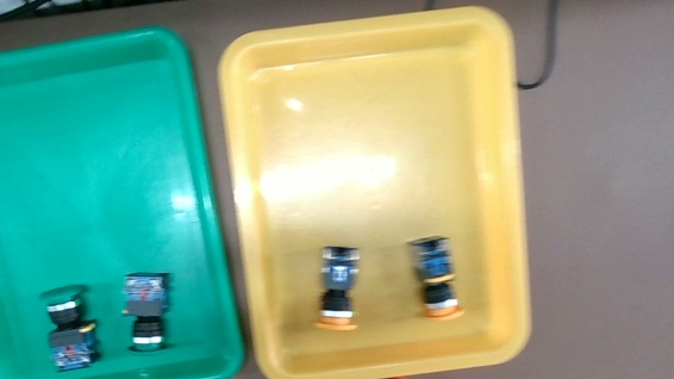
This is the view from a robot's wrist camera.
Relative to the camera, the yellow tray seen at x=373, y=142 sits at a depth of 45.0 centimetres.
In the real scene, the green tray seen at x=66, y=151 and the yellow tray seen at x=373, y=142 are separated by 30.0 centimetres, point to point.
To fit around the yellow tray seen at x=373, y=142, the fingers should spread 26.6 centimetres.
The green tray seen at x=66, y=151 sits 44.7 centimetres from the camera.
